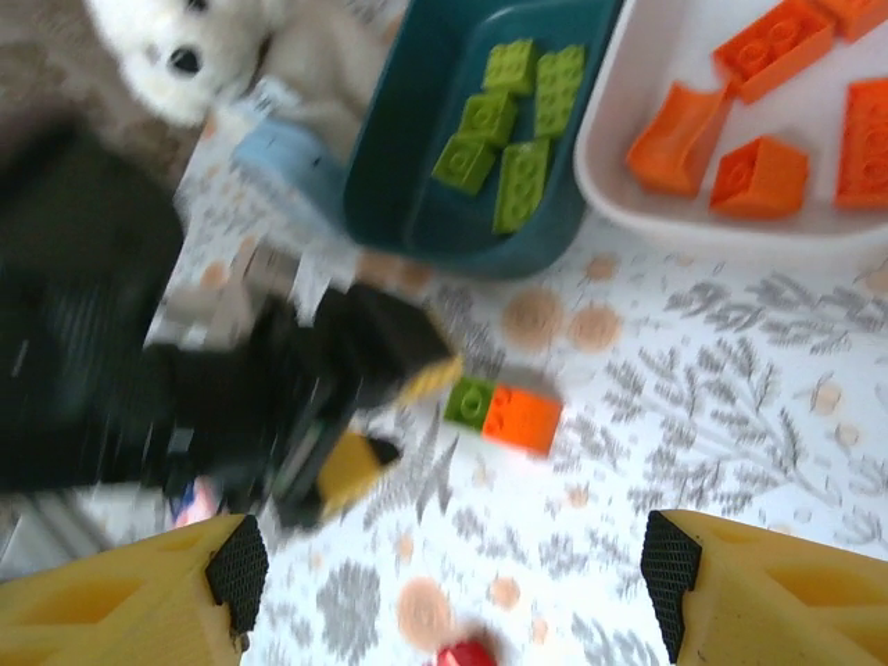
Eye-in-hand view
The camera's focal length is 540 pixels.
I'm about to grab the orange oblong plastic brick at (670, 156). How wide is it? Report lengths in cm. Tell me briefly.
It measures about 4 cm.
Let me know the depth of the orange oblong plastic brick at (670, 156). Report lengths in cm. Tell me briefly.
Close to 29 cm.
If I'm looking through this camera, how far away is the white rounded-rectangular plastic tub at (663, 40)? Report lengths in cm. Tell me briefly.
33 cm from the camera.
